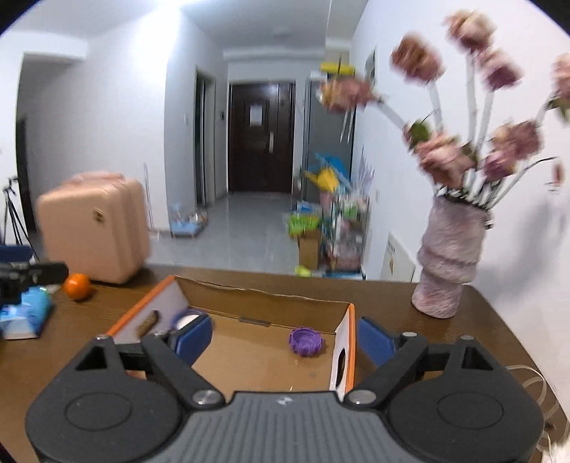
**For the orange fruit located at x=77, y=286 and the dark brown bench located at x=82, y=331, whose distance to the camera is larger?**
The orange fruit lies farther out.

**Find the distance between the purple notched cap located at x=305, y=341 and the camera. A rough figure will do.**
Looks like 16 inches.

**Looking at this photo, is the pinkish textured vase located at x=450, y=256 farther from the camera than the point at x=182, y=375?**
yes

